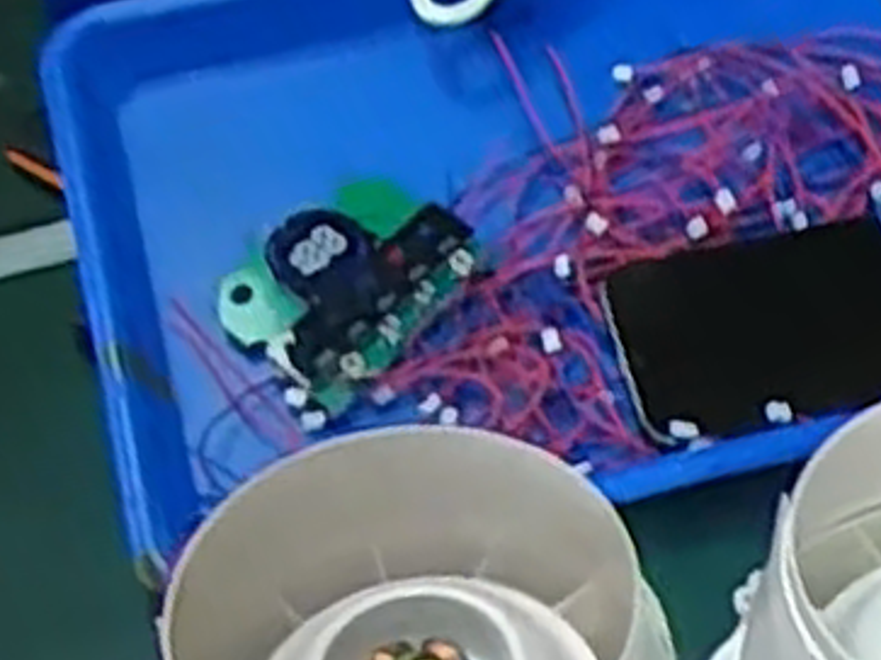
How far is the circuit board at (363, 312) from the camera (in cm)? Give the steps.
Opposite edges: (289, 401), (467, 223)
Actual span ≈ 8.7 cm
Span in the image = √((467 - 289)² + (401 - 223)²) = 252 px
Focal length ≈ 1690 px
Distance from the camera = focal length · actual span / span in the image = 1690 · 8.7 / 252 = 58.3 cm
